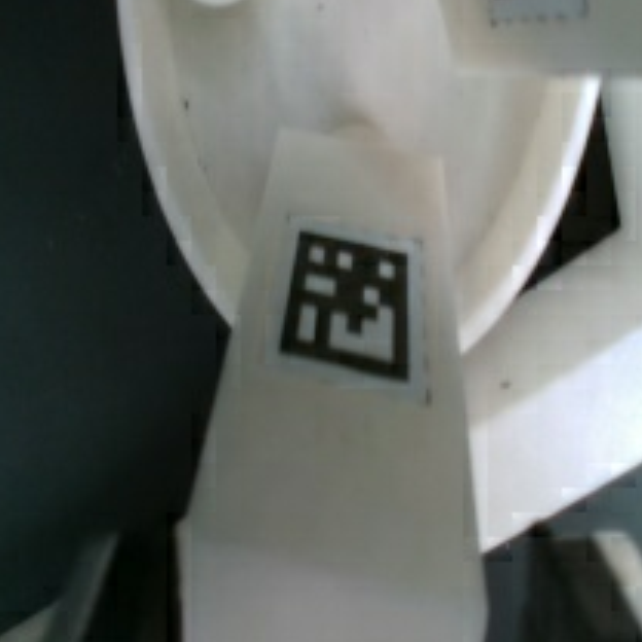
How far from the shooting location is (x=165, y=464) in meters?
0.165

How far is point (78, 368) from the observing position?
16.1 centimetres

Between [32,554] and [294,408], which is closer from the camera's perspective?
[294,408]

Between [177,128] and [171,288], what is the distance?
1.62 inches

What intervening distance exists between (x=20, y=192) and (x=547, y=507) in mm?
158

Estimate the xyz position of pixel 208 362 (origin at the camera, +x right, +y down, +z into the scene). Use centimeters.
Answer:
(-3.6, 0.7, 15.6)

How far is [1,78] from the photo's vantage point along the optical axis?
0.465 ft

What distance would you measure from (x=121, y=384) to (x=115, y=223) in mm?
31

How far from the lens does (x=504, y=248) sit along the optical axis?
0.115 m

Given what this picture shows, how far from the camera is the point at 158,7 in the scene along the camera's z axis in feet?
0.362

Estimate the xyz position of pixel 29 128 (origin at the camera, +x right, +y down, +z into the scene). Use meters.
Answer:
(-0.086, -0.032, 0.144)

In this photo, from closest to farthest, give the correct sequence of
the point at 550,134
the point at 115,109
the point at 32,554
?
the point at 550,134, the point at 115,109, the point at 32,554

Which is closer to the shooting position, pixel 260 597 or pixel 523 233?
pixel 260 597

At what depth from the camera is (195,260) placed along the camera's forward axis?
11.7 centimetres

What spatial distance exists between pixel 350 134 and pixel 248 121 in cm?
2.7

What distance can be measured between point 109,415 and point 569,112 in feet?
0.471

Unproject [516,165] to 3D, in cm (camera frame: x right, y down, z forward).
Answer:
(4.7, -2.1, 11.8)

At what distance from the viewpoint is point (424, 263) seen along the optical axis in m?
0.088

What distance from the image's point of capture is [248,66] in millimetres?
126

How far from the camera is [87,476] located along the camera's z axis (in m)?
0.170

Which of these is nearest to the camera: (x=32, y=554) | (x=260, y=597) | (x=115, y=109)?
(x=260, y=597)

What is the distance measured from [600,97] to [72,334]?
0.160 metres

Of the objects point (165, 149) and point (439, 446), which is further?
point (165, 149)
